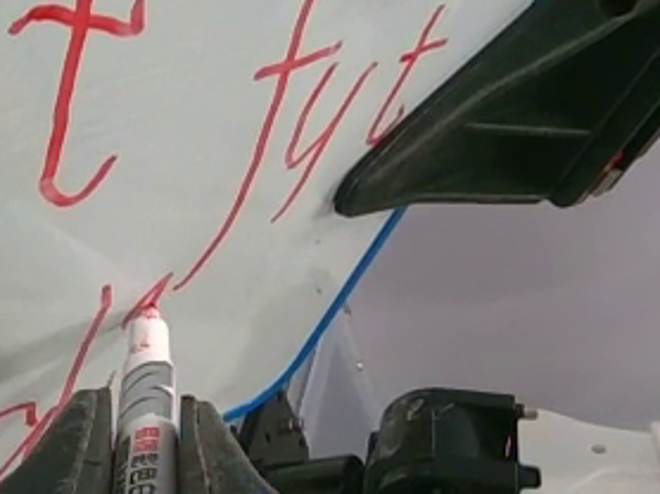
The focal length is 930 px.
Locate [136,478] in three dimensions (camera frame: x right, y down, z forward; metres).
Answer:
(-0.025, 0.030, 0.116)

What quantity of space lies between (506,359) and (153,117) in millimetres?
668

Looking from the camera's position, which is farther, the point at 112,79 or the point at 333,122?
the point at 333,122

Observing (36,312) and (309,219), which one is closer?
(36,312)

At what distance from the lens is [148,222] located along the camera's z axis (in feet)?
0.593

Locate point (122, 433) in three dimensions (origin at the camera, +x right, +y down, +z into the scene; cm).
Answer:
(-3.1, 2.8, 13.4)

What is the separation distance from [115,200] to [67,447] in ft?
0.219

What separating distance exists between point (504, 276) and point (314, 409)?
0.642 ft

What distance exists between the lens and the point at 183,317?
223mm

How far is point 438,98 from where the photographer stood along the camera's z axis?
0.783 ft

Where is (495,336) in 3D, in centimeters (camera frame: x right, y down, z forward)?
(13.0, 7.3, 78.6)

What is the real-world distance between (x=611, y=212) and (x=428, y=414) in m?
0.308

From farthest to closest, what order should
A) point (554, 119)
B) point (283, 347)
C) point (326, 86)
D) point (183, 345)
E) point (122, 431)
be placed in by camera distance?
point (283, 347) > point (554, 119) > point (183, 345) > point (326, 86) > point (122, 431)

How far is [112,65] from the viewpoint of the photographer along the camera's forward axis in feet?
0.463

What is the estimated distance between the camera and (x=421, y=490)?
0.449 meters

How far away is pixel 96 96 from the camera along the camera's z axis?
5.63 inches

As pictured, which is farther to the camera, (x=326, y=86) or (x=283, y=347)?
(x=283, y=347)

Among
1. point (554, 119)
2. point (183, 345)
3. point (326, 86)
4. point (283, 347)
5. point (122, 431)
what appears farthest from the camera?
point (283, 347)

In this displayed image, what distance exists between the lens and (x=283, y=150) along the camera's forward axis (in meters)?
0.202

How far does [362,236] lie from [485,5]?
76 mm

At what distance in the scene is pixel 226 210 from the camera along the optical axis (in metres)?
0.201

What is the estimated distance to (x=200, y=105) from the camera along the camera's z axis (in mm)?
167
